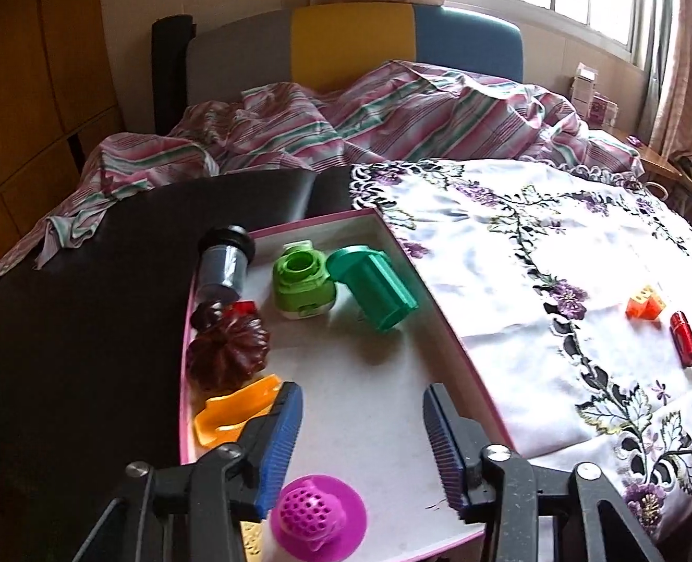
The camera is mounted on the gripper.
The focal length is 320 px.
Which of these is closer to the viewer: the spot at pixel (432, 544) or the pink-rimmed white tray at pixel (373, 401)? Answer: The spot at pixel (432, 544)
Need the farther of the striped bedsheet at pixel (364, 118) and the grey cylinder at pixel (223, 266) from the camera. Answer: The striped bedsheet
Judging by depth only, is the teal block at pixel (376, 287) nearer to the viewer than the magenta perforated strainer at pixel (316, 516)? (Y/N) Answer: N
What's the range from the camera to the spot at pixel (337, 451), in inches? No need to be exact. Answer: 7 in
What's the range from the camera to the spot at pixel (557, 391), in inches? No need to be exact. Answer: 8 in
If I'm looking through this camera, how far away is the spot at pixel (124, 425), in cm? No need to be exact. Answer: 20 cm
